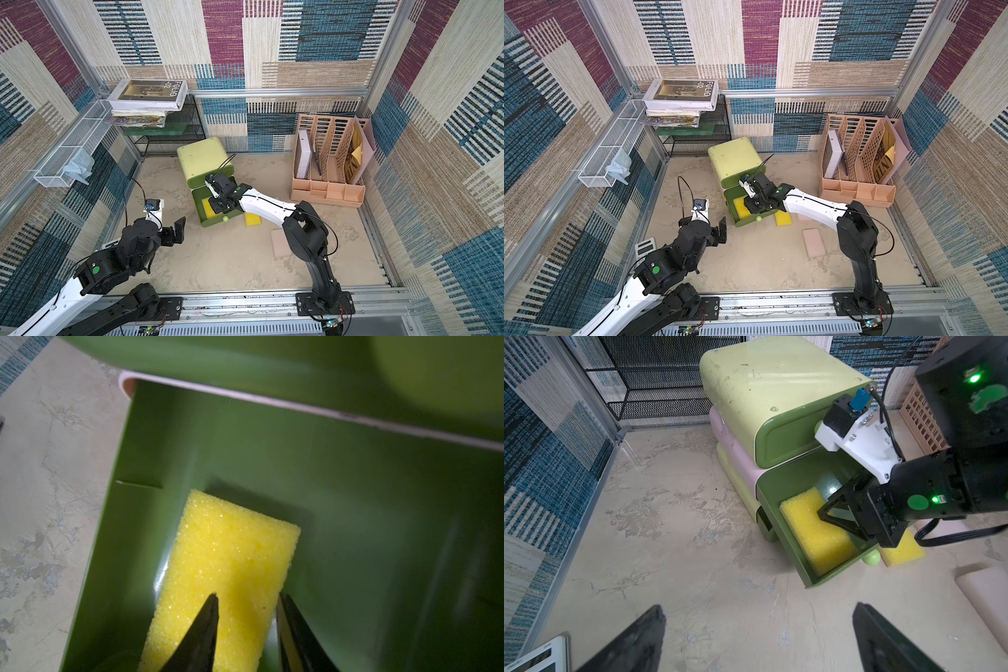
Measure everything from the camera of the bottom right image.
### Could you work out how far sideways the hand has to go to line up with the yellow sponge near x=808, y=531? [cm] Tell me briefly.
About 6.8 centimetres right, I think.

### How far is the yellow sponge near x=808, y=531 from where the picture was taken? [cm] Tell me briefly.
Roughly 28.5 centimetres from the viewpoint.

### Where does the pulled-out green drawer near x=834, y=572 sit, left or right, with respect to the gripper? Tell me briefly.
Right, as far as I can tell.

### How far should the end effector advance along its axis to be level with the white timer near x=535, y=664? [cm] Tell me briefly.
Approx. 8.4 centimetres.

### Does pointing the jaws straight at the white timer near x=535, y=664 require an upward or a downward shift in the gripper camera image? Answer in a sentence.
That's a move down.

